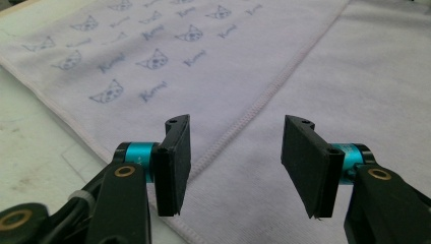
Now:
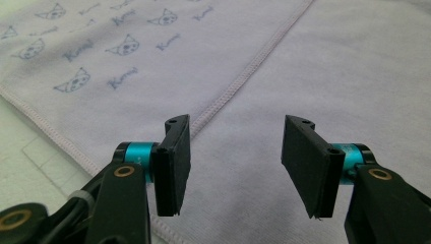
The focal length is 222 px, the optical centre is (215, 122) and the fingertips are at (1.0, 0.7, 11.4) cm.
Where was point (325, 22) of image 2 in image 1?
[344, 45]
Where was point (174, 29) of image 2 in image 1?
[200, 46]
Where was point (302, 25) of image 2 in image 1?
[322, 47]
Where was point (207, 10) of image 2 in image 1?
[231, 28]
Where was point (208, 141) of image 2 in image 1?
[234, 157]
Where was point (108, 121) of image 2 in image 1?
[140, 132]
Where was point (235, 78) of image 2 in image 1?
[258, 97]
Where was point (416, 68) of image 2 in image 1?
out of view
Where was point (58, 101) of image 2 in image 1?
[94, 110]
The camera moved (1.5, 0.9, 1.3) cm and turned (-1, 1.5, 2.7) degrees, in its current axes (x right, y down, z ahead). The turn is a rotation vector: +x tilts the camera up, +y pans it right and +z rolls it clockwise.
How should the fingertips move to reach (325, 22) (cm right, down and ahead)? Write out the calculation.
Match in image 1: (344, 45)
Lens distortion: small
Without the rotation = (344, 45) rotated by (1, -1.5, -2.7) degrees = (333, 36)
Disparity in y = 36 − 22 = 14 px
Pixels from centre = 36 − 122 = -86 px
Depth = (focal length × move down − pixels from centre × move ahead) ÷ disparity = (222 × 0.9 − (-86) × 1.3) ÷ 14 = (199.8 − (-111.8)) ÷ 14 = 311.6 ÷ 14 = 22.3 cm
Right of the camera ≈ 11.2 cm
Down from the camera ≈ -10.1 cm
From the fingertips = (right, down, depth) − fingertips = (11.2, -10.1, 22.3) − (1.0, 0.7, 11.4) = (10.2, -10.8, 10.9) cm
Between the fingers? no
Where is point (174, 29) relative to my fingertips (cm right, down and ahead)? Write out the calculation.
Match in image 1: (200, 46)
Lens distortion: small
Without the rotation = (200, 46) rotated by (1, -1.5, -2.7) degrees = (190, 42)
Disparity in x = 190 − 174 = 16 px
Pixels from centre = 190 − 215 = -25 px
Depth = (focal length × move right − pixels from centre × move ahead) ÷ disparity = (222 × 1.5 − (-25) × 1.3) ÷ 16 = (333 − (-32.5)) ÷ 16 = 365.5 ÷ 16 = 22.8 cm
Right of the camera = (x − centre x) × depth ÷ focal length = (174 − 215) × 22.8 ÷ 222 = -4.2 cm
Down from the camera = (y − centre y) × depth ÷ focal length = (29 − 122) × 22.8 ÷ 222 = -9.6 cm
From the fingertips = (right, down, depth) − fingertips = (-4.2, -9.6, 22.8) − (1.0, 0.7, 11.4) = (-5.2, -10.3, 11.4) cm
Between the fingers? no
